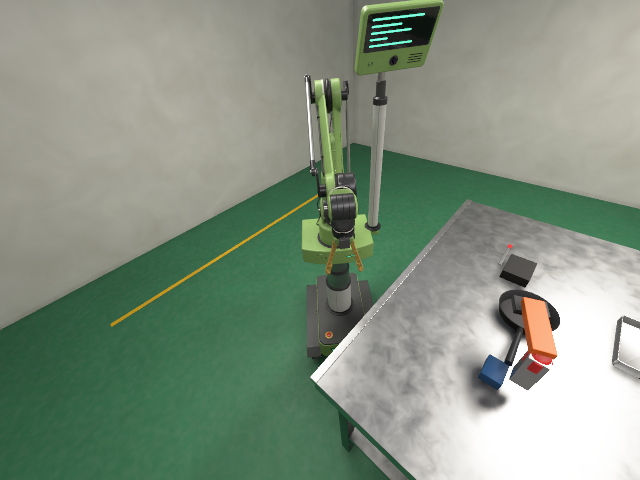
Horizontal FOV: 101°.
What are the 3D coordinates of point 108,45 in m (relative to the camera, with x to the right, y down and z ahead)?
(-1.665, -1.532, 2.083)

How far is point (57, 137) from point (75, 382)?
1.85 metres

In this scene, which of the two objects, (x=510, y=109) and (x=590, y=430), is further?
(x=510, y=109)

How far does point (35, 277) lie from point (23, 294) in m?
0.17

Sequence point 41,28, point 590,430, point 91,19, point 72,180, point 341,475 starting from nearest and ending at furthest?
point 590,430
point 341,475
point 41,28
point 91,19
point 72,180

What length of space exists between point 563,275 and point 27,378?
337.8 cm

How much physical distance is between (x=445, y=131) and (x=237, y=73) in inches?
109.86

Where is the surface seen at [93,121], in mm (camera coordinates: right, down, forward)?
(-1876, -982, 2192)

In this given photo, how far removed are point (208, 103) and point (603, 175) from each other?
168.75 inches

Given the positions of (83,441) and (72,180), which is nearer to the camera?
(83,441)

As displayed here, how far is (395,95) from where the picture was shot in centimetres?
390.9

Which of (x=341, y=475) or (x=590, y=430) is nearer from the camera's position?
(x=590, y=430)

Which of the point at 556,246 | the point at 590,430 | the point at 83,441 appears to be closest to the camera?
the point at 590,430

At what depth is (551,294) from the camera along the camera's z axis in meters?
1.08

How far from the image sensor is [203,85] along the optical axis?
8.819 feet

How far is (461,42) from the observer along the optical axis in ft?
10.08

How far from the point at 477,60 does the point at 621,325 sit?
3285 mm

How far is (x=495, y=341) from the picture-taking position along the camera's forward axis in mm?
951

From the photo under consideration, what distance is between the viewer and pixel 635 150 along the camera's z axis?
8.514 ft

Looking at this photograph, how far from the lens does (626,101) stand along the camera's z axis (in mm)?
2476

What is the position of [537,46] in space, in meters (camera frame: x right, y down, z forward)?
(2.203, -1.960, 2.680)

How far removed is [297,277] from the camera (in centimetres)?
245.0

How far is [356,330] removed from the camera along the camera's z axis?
1.02 meters
